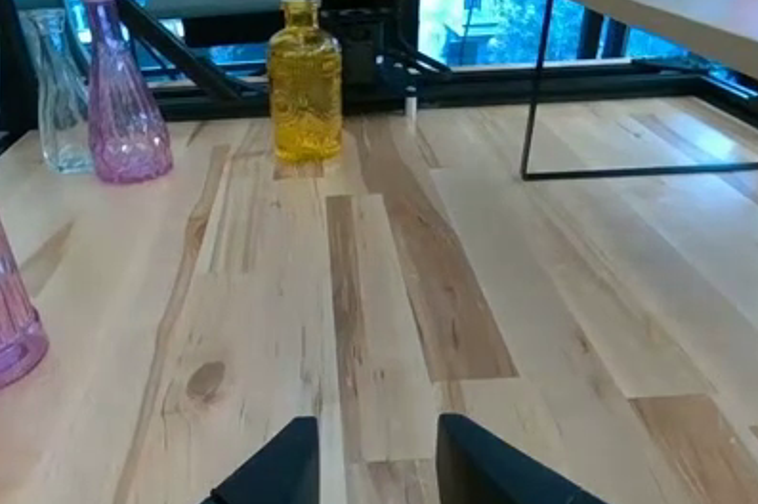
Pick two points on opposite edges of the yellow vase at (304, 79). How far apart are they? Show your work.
Physical span ≈ 6.0 cm
Opposite edges: (270, 79), (340, 79)
Span in the image = 340 − 270 = 70 px
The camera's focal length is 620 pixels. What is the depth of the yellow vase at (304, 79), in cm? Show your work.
Distance = focal length × physical span ÷ span in the image = 620 × 6.0 ÷ 70 = 53.1 cm
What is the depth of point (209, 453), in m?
0.27
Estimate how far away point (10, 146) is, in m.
0.64
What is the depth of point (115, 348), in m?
0.34
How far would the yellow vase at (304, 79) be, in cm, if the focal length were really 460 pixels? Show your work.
Distance = focal length × physical span ÷ span in the image = 460 × 6.0 ÷ 70 = 39.4 cm
